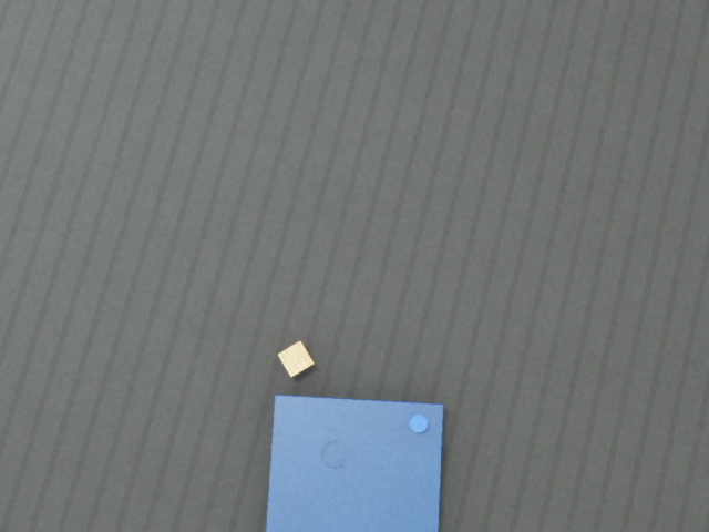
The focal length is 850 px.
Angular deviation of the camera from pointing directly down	8 deg
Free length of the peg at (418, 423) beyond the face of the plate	0.3 inches
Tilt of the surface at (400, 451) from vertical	90 deg
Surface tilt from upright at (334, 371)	90 deg
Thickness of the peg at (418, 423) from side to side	0.6 inches
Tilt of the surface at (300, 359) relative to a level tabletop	0 deg
